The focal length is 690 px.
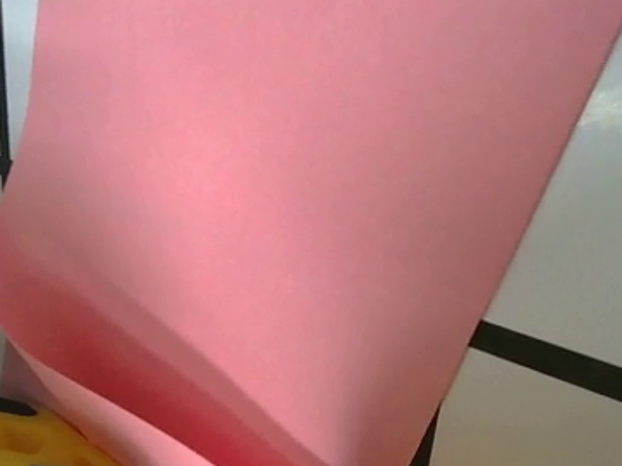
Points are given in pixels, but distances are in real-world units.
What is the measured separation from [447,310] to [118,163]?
6.4 centimetres

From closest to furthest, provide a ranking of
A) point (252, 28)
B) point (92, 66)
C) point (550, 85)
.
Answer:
point (550, 85)
point (252, 28)
point (92, 66)

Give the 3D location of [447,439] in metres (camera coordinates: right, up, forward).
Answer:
(0.018, -0.028, 0.090)

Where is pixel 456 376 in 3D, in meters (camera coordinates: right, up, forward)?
(0.019, -0.019, 0.088)

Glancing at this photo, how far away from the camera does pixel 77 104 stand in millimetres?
123

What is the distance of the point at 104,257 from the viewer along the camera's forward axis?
0.127 meters

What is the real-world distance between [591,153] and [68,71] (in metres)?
0.091

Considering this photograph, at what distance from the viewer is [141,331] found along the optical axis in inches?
4.91

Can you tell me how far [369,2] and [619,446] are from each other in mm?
60

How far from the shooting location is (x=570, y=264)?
77mm

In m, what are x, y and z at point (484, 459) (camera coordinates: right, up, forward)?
(0.022, -0.029, 0.088)

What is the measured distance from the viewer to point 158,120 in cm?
11.2

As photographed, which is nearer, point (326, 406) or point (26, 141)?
point (326, 406)

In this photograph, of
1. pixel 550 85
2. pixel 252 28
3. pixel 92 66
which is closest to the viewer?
pixel 550 85

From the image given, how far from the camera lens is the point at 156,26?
0.108 metres

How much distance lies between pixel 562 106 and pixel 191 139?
57 millimetres

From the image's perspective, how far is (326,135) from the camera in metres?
0.093

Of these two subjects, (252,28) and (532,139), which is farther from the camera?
(252,28)

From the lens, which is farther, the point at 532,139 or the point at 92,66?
the point at 92,66

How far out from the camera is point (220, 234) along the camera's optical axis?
0.355 ft

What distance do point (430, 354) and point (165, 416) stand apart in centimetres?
5.9

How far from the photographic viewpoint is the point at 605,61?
7.1 centimetres
